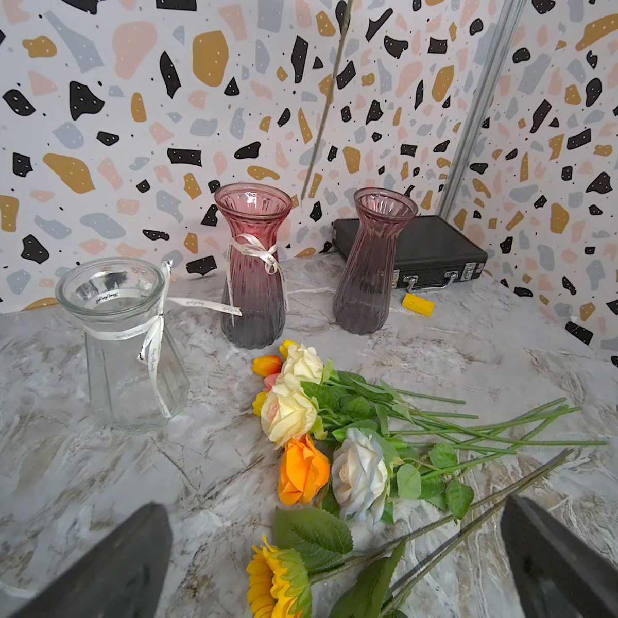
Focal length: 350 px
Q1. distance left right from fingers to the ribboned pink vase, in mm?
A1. 110 mm to the left

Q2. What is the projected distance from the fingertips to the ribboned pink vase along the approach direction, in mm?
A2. 386 mm

